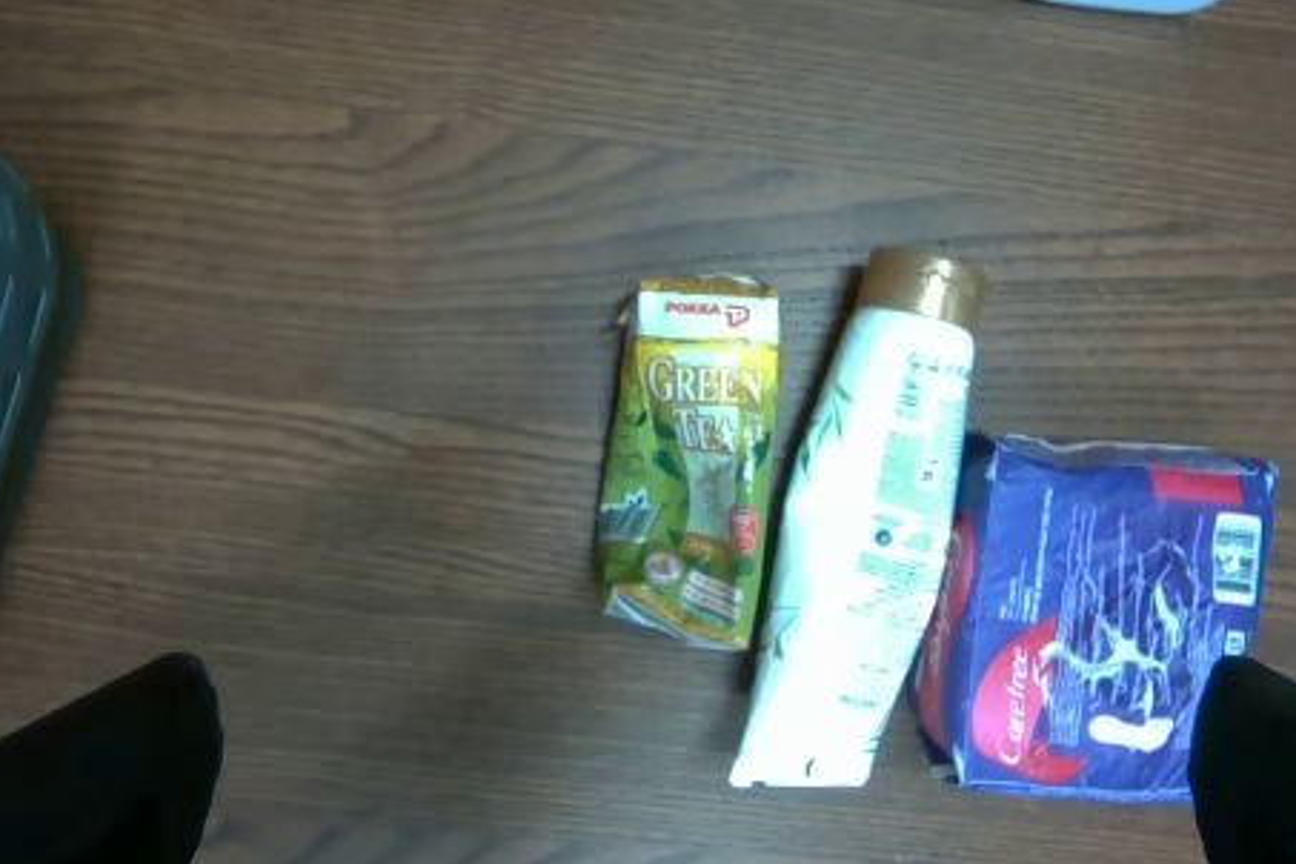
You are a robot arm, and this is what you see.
I need the length of the green packet at [690, 462].
about 128 mm
Please report the distance between the lens and the green packet at [690, 462].
about 340 mm
